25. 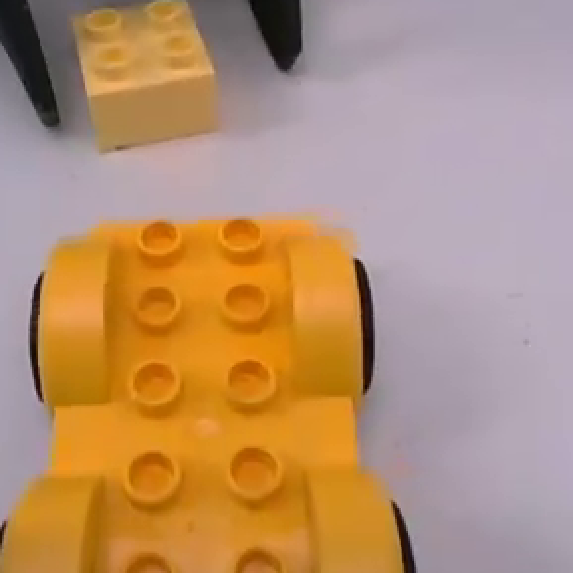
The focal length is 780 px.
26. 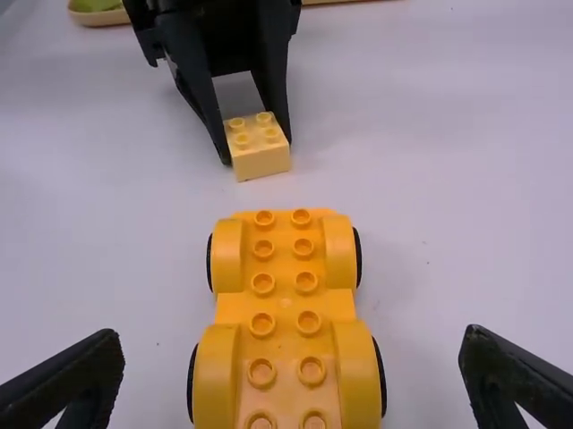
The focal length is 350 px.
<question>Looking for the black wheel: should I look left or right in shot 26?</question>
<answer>Right.</answer>
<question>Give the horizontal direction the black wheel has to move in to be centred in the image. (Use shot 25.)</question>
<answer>Left.</answer>
